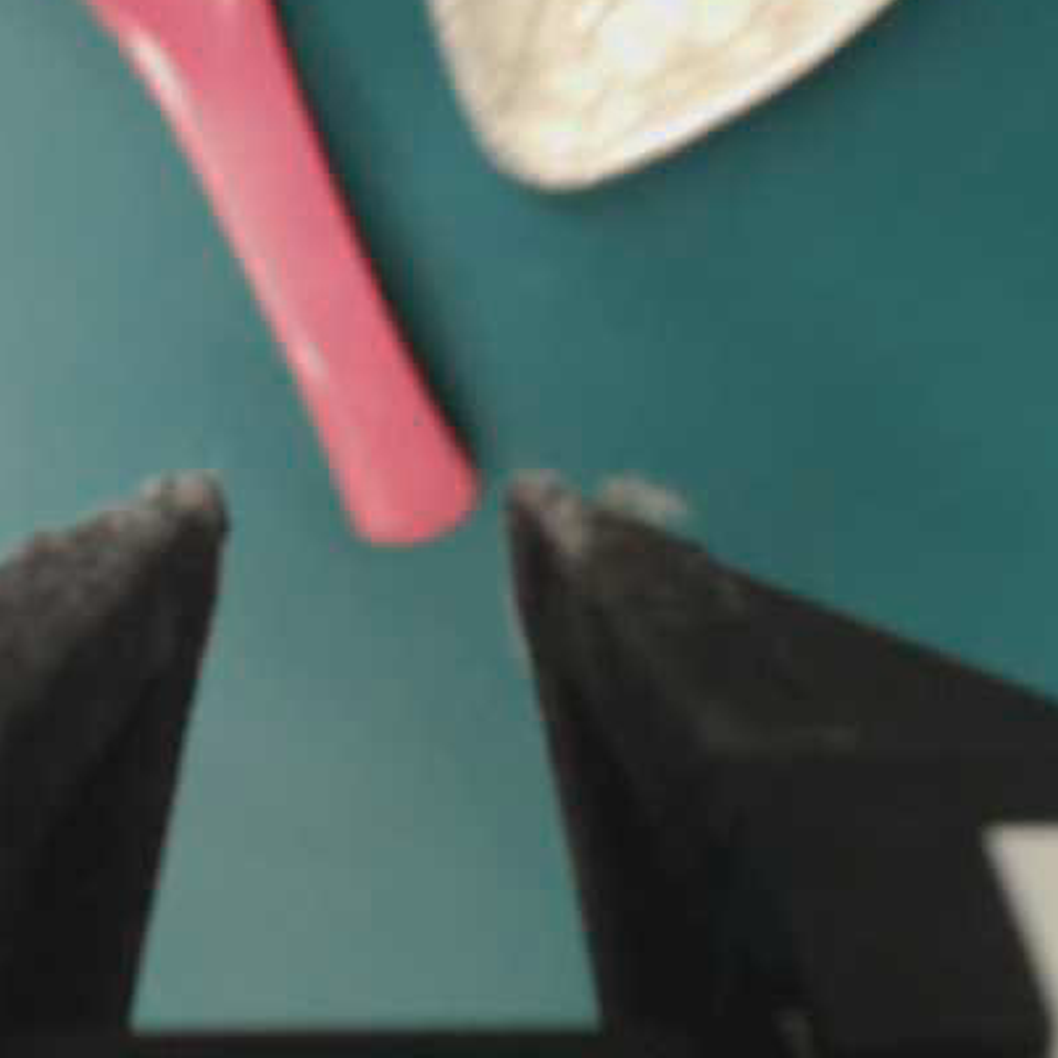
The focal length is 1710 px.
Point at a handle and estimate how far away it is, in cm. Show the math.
Pixel: (403, 477)
Endpoints: (208, 48), (441, 531)
Span in pixels = √((441 − 208)² + (531 − 48)²) = 536 px
Physical span ≈ 6.9 cm
Distance = focal length × physical span / span in pixels = 1710 × 6.9 / 536 = 22.0 cm
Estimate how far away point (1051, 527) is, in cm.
25.5
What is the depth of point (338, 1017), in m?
0.285
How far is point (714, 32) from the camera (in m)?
0.182
